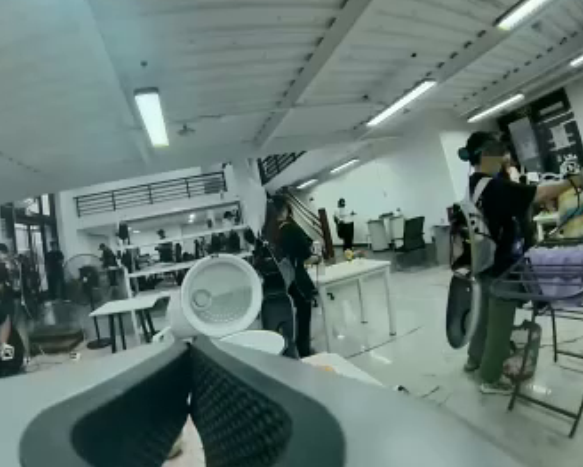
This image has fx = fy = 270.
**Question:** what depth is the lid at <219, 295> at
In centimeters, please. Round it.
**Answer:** 84 centimeters

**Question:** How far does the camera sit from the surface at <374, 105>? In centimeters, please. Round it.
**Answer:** 386 centimeters

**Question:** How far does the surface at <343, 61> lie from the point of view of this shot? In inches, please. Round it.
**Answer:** 107 inches

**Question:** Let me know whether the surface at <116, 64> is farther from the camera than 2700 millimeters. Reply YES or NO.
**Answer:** NO

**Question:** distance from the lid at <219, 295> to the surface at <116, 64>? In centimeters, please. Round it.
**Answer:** 200 centimeters

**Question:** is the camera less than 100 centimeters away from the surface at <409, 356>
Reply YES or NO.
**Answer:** NO

